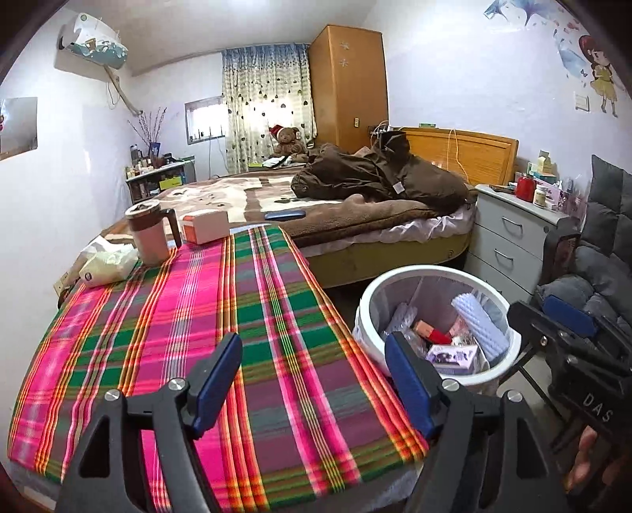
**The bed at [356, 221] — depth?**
It's about 76.2 cm away.

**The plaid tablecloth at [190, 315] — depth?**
It's about 31.5 cm away.

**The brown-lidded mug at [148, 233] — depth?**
It's about 42.1 cm away.

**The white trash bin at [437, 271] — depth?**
It's about 37.6 cm away.

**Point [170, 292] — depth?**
It's about 36.7 cm away.

